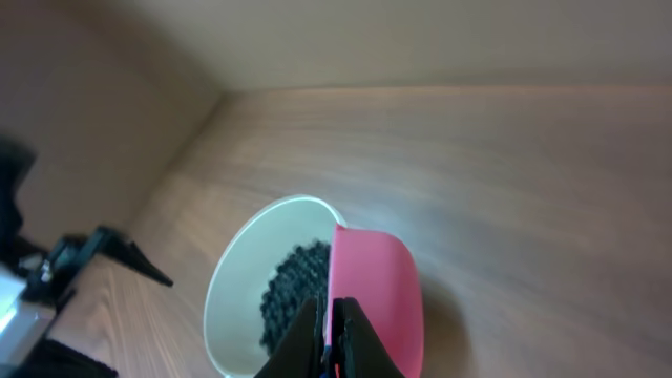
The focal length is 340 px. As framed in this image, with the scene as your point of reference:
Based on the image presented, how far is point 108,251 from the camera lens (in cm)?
29.9

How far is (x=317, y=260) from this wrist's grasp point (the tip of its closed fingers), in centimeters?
26.0

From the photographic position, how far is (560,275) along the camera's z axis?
0.867 feet

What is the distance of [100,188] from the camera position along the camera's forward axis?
0.839m

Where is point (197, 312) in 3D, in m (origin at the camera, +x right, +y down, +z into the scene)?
(-0.201, 0.186, 0.506)

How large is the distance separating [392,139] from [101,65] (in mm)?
750

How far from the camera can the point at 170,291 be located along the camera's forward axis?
0.584 metres

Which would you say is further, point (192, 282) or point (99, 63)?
point (99, 63)

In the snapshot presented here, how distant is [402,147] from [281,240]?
0.196 meters

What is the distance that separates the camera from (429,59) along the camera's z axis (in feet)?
1.470

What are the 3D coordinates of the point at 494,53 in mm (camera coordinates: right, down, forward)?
(184, -154, 385)

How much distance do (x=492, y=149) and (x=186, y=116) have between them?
82.7 centimetres

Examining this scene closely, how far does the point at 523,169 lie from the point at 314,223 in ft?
0.702

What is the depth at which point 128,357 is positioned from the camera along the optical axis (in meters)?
0.551

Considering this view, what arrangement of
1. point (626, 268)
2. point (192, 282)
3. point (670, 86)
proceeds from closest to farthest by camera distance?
point (626, 268) < point (670, 86) < point (192, 282)

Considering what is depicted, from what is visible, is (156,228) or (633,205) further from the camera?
(156,228)

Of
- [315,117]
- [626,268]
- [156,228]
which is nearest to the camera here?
[626,268]

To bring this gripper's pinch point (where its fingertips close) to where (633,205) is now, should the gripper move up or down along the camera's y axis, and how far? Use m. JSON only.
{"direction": "up", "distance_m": 0.022}

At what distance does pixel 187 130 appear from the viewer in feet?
3.097

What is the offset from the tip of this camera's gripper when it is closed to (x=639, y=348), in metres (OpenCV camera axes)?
(0.198, 0.068, 0.123)

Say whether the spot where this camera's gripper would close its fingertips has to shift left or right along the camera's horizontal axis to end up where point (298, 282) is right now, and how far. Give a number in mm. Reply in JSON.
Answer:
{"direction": "left", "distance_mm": 34}

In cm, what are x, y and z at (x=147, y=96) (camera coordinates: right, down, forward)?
(-47.6, -23.7, 87.0)

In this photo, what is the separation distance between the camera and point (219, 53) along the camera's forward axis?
79.1 cm

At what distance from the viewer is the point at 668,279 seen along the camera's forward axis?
0.746ft

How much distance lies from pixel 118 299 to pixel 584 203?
78.7 centimetres

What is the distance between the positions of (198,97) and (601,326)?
3.193 ft

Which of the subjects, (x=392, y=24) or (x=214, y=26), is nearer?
(x=392, y=24)
